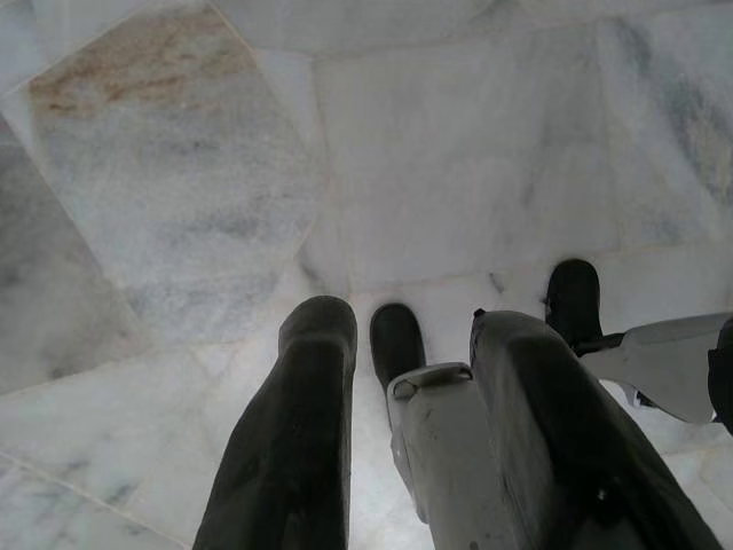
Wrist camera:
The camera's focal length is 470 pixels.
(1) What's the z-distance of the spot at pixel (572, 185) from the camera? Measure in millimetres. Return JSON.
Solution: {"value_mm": 644}
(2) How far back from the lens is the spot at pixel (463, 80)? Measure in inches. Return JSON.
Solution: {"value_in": 24.5}
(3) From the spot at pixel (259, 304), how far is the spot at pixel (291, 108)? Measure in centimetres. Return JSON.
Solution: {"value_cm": 26.3}
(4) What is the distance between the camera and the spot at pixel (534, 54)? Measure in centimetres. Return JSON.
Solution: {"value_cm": 62.8}
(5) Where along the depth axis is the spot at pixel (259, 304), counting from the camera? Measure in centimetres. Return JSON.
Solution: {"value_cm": 63.1}
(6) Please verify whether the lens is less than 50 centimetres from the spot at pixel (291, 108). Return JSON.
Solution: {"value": false}
